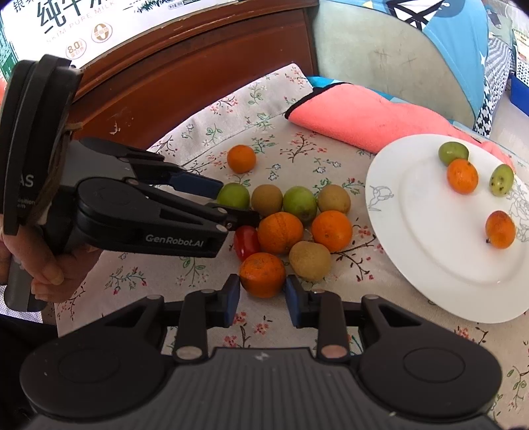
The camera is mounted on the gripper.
Should a planner that only sees the right half of the picture be able to grasp the white plate located at (430, 229)?
yes
Ignoring the half of the frame that the part of the white plate located at (430, 229) is in, which half remains to look at, left or right?
left
